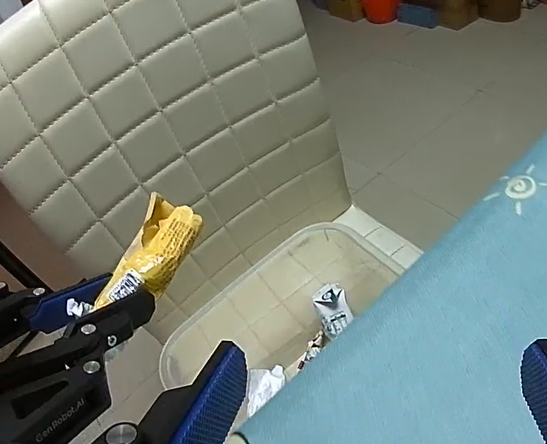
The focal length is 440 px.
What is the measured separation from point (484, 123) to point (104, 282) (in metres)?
1.48

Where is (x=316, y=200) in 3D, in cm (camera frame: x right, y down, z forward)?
(6.4, -3.2, 66.0)

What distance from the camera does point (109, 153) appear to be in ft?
1.51

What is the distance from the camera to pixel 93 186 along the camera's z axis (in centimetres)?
46.6

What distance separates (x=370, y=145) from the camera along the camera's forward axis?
149.2cm

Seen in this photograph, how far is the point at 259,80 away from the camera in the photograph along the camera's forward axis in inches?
19.75

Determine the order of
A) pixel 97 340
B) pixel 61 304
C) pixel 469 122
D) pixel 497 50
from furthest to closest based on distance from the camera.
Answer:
pixel 497 50
pixel 469 122
pixel 61 304
pixel 97 340

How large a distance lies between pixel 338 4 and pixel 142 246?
2.37 metres

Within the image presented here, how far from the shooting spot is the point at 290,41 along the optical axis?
1.598 feet

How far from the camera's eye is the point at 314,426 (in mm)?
214

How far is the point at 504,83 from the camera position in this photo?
4.923ft

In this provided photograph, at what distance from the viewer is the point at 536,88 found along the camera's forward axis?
1428mm

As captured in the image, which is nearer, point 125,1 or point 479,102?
point 125,1

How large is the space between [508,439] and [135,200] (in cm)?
45.3

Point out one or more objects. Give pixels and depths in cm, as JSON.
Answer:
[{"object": "blue tablecloth", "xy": [454, 318], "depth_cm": 22.4}, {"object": "bin", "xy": [271, 275], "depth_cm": 50.8}]

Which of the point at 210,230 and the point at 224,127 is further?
the point at 210,230

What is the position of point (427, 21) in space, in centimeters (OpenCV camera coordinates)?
(72.2, -102.4, 193.0)

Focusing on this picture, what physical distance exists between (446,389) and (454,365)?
14 mm
